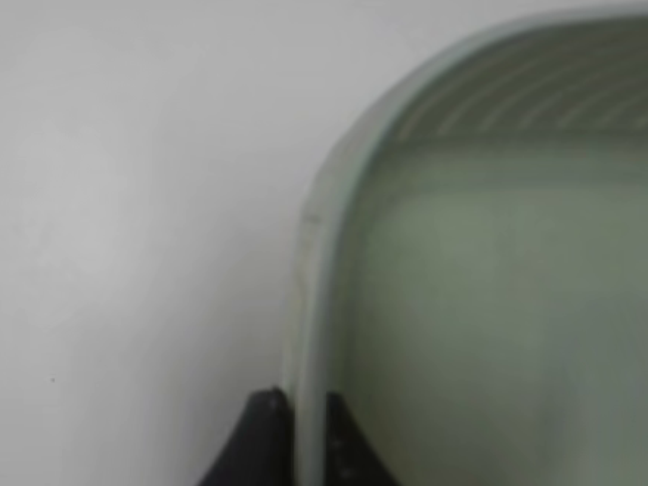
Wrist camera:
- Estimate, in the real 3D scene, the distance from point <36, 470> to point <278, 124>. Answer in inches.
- ~6.1 in.
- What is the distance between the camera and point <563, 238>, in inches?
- ~7.6 in.
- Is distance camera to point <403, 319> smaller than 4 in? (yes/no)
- No.
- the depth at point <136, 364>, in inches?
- ~10.3 in.
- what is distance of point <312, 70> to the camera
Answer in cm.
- ~27.8 cm.
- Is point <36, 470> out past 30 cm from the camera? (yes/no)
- No.
